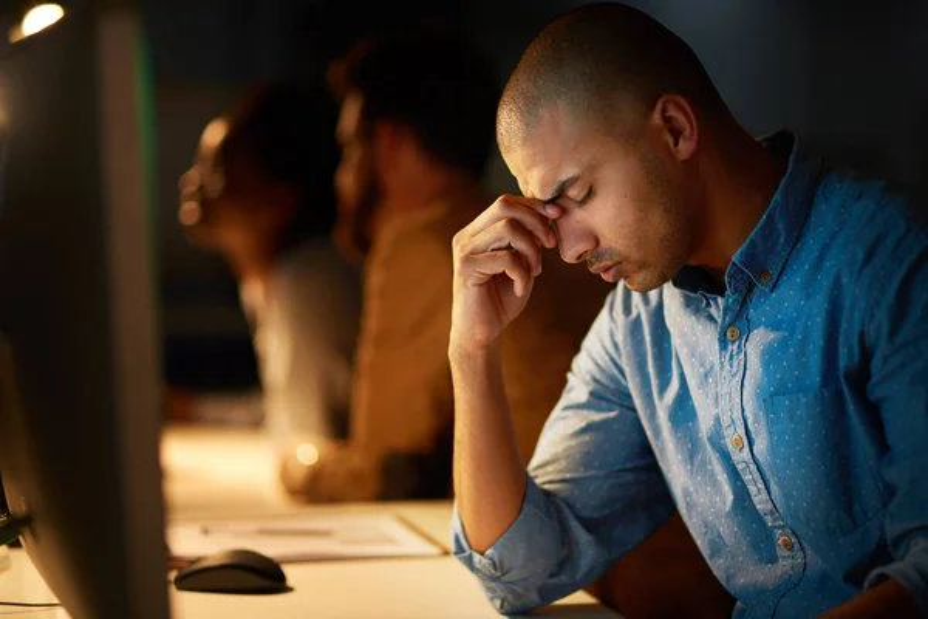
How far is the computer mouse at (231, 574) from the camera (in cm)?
139.4
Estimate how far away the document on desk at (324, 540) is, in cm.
168.0
